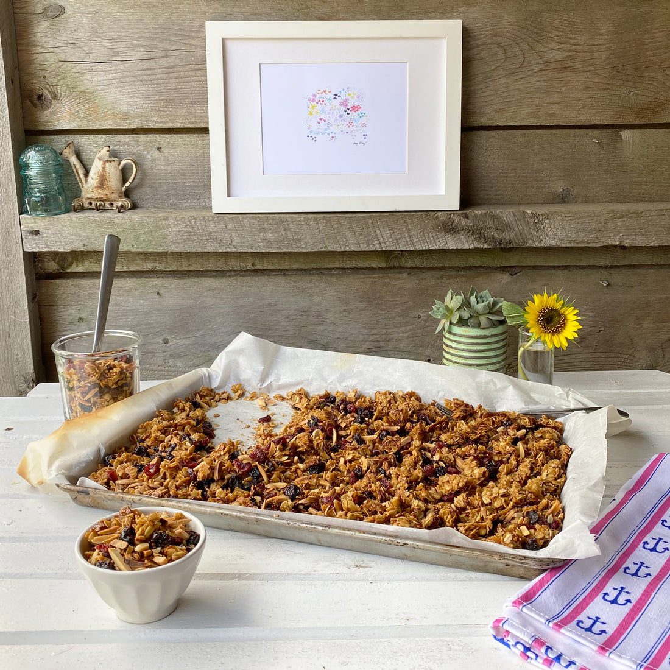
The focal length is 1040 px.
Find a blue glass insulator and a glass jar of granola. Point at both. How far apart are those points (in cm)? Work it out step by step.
Blue glass insulator: at (42, 181), depth: about 142.2 cm
Glass jar of granola: at (96, 370), depth: about 111.4 cm
Offset in the image plane: about 28.6 cm
Depth offset = 142.2 - 111.4 = 30.8 cm
Total distance = sqrt(offset in the image plane^2 + depth offset^2) = sqrt(28.6^2 + 30.8^2) = 42.0 cm
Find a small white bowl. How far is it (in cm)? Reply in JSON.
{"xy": [147, 583], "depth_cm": 82.3}
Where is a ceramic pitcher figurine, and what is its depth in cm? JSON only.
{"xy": [101, 181], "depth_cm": 144.3}
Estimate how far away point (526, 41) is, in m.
1.44
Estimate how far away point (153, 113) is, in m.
1.45
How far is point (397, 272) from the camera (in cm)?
152.6
